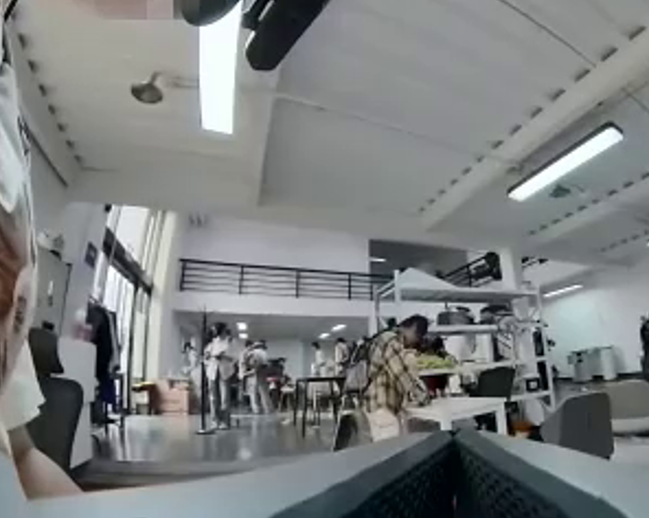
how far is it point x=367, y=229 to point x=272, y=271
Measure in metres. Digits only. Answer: 2.32
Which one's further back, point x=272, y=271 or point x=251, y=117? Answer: point x=272, y=271
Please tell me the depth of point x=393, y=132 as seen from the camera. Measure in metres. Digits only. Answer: 2.72
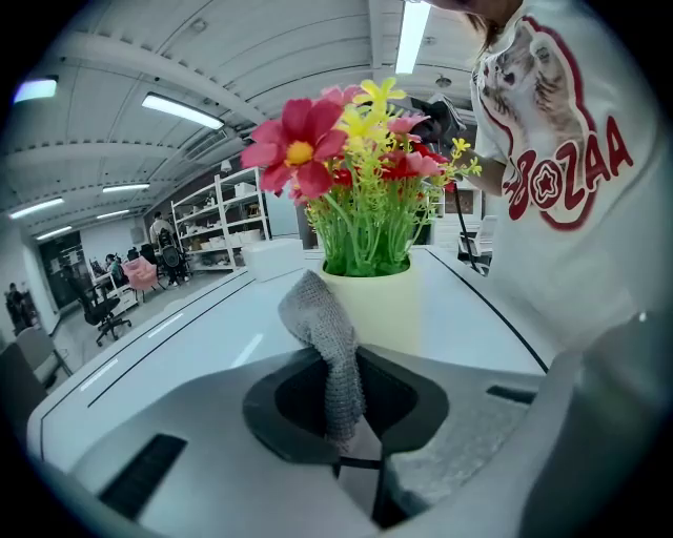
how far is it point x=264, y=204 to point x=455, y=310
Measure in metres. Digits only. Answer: 3.10
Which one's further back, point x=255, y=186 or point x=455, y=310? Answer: point x=255, y=186
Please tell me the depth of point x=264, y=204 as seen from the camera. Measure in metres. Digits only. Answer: 2.62
